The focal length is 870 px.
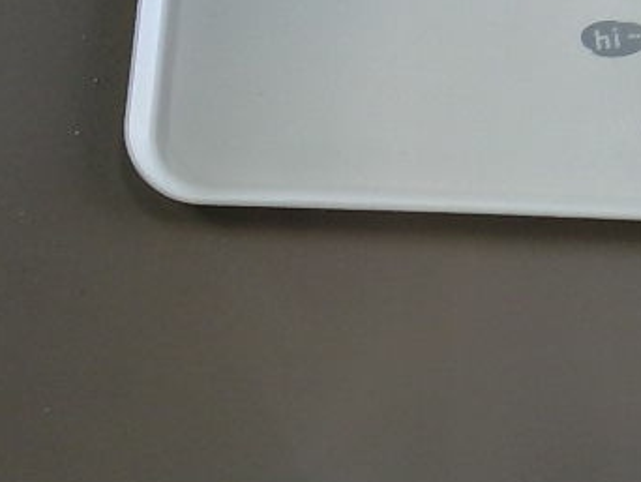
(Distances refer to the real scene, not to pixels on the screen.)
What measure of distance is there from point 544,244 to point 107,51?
0.673 feet

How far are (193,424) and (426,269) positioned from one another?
11.2cm

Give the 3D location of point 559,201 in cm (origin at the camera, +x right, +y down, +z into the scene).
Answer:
(9.6, -1.6, 34.9)

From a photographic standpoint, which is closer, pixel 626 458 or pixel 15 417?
pixel 626 458

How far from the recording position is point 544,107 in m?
0.358

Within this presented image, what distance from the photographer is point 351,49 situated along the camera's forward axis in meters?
0.371

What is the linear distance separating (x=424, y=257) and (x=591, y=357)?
0.248 feet

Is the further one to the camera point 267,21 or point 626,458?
point 267,21

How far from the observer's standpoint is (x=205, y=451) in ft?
1.129

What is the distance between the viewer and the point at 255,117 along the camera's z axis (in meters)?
0.369

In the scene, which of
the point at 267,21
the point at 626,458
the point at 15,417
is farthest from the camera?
the point at 267,21

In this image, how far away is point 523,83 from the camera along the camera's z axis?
36.1 cm

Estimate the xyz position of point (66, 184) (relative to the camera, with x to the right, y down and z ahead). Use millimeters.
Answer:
(-108, -24, 371)

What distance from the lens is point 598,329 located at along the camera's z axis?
13.39 inches

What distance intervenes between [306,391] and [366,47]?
147 millimetres

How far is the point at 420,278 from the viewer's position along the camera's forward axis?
350 millimetres

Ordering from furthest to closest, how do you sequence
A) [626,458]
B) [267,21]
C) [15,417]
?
[267,21] > [15,417] > [626,458]

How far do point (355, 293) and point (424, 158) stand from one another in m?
0.063

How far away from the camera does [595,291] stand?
34.3 centimetres

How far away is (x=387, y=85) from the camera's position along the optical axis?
366 mm

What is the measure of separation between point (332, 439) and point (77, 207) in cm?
14.5

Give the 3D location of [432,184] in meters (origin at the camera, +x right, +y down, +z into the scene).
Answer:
(0.046, -0.023, 0.356)

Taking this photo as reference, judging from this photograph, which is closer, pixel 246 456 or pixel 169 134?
pixel 246 456
